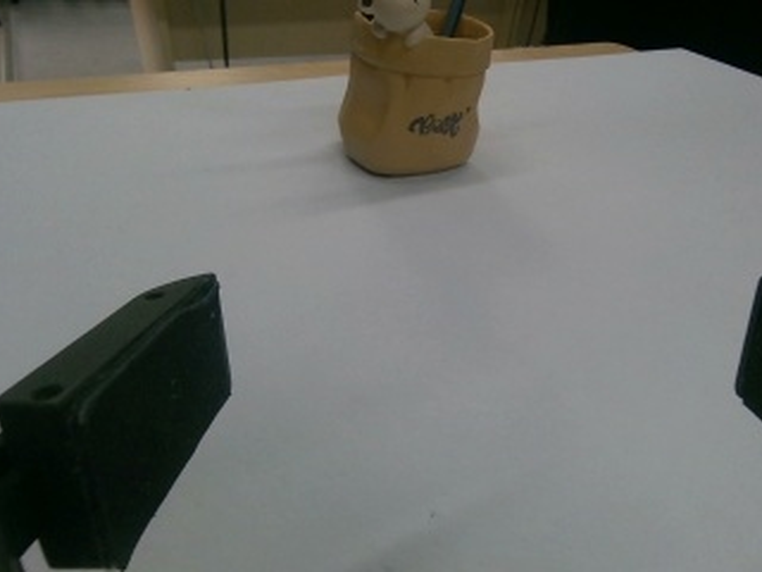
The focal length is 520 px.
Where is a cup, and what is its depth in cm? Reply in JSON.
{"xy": [415, 96], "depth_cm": 27.0}
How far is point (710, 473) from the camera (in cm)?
17.0
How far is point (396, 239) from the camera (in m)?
0.252
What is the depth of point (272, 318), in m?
0.201
